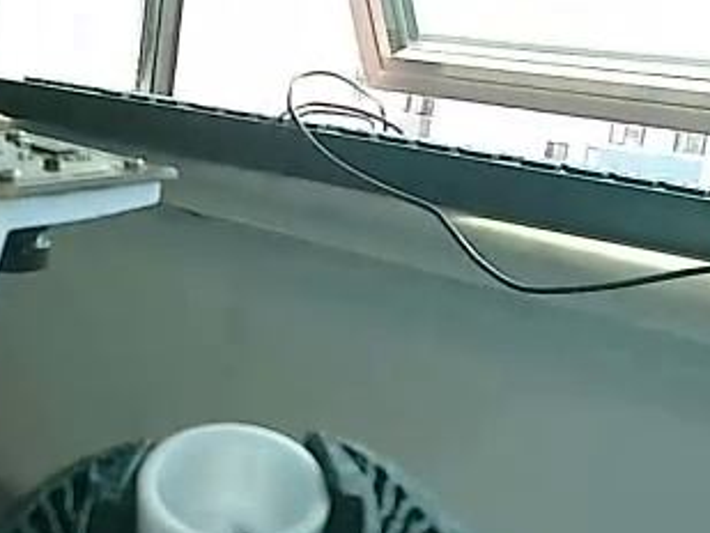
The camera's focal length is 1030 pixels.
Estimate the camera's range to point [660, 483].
46.4 cm
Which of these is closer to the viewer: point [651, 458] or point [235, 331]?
point [651, 458]
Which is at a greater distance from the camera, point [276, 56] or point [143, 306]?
point [276, 56]
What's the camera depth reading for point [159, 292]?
61.3 cm
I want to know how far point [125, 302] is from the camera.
62.9 cm
